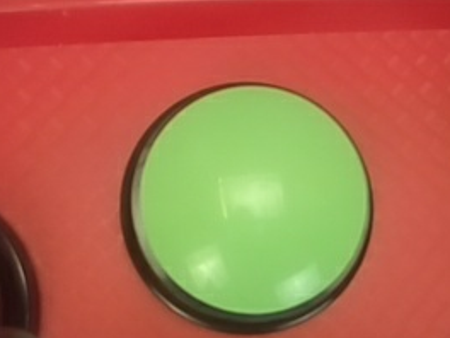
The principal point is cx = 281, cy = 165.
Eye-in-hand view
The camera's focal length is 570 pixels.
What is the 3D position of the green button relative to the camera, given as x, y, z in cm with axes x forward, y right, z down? (17.2, -1.1, 0.6)
